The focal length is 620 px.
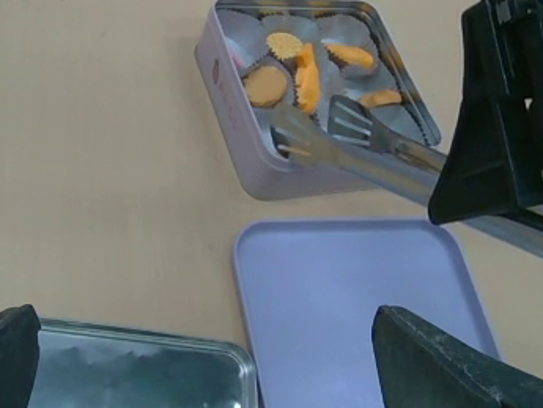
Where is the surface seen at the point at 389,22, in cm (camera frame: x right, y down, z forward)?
(13.2, -20.4, 72.4)

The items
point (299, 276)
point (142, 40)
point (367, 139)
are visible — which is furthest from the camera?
point (142, 40)

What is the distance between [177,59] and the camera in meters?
0.578

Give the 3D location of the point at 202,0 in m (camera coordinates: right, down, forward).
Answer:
(-0.071, -0.204, 0.632)

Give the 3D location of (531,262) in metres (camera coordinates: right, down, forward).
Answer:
(0.249, 0.057, 0.607)

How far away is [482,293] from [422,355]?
477mm

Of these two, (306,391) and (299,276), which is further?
(299,276)

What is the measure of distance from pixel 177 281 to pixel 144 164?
0.106 metres

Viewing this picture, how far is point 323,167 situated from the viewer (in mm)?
518

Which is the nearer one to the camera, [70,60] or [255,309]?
[255,309]

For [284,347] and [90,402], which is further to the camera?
[284,347]

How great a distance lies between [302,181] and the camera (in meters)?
0.527

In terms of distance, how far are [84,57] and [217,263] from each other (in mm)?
221

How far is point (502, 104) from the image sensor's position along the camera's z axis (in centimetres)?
30.0

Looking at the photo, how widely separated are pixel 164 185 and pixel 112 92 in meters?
0.099

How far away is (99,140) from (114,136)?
0.013 meters

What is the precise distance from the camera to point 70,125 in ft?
1.627

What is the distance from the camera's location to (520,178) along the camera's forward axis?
0.297m

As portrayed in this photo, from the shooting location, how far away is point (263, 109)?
1.841 feet

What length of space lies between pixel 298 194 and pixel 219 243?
0.292 ft

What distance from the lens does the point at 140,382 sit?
1.340 feet

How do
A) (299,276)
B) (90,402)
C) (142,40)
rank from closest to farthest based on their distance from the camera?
(90,402) → (299,276) → (142,40)

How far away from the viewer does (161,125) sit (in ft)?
1.739
